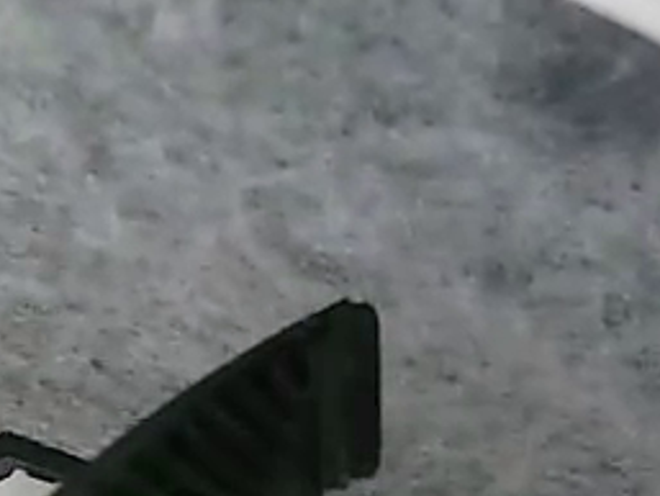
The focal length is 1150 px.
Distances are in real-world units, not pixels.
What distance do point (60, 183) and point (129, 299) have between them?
0.98 inches

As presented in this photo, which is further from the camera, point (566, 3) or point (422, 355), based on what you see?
point (422, 355)

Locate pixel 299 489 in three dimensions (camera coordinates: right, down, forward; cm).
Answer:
(-0.3, 2.3, 11.5)

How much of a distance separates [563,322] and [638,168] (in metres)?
0.032

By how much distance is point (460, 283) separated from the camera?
15.2cm

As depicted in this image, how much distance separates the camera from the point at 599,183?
0.426ft

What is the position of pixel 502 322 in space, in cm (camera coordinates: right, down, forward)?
(2.3, 1.0, 15.5)

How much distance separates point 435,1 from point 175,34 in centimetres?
3.1

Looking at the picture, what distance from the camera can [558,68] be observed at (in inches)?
4.66

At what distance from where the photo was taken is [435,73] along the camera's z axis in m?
0.124

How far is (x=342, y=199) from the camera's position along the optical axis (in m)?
0.145

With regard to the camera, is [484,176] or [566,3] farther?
[484,176]

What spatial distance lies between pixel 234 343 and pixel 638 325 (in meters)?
0.061

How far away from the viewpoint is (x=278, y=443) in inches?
4.33

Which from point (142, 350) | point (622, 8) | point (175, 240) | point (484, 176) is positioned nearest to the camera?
point (622, 8)

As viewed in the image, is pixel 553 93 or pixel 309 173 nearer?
pixel 553 93

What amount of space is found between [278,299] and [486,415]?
0.037 meters

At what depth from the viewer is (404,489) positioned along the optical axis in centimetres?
19.7

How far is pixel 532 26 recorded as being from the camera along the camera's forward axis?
0.379ft

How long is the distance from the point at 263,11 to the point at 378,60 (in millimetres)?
13

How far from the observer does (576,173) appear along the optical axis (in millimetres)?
130

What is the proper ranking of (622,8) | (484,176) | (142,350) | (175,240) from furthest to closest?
(142,350), (175,240), (484,176), (622,8)

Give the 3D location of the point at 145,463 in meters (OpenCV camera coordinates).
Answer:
(-0.016, 0.018, 0.104)
